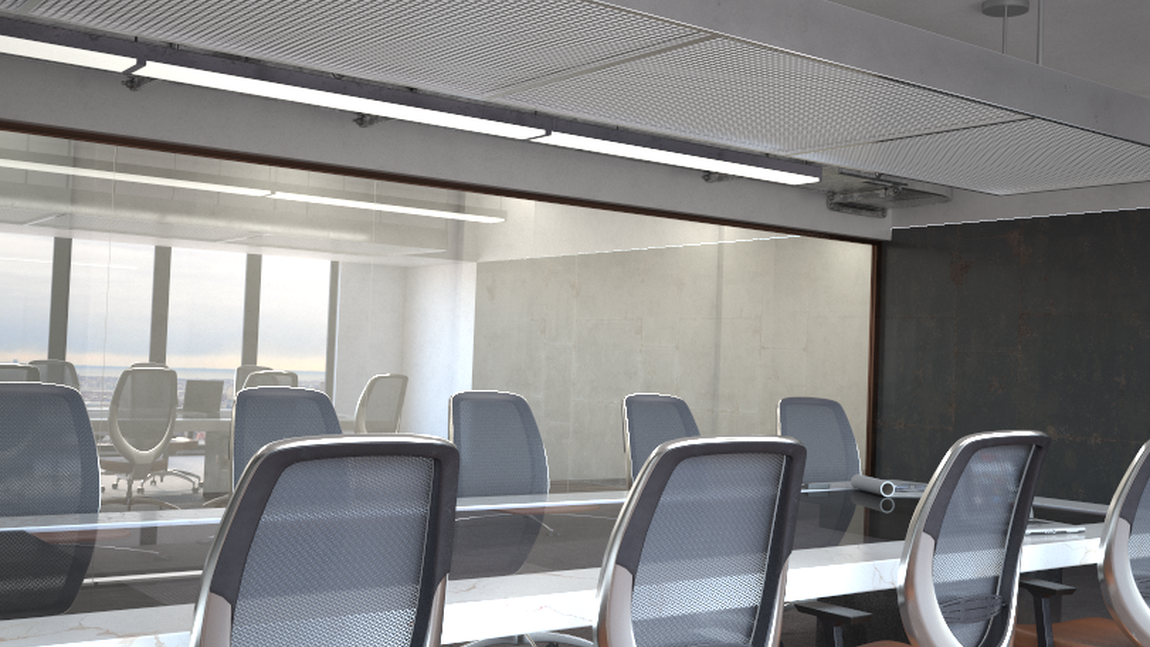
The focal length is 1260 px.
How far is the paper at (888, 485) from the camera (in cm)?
590.5
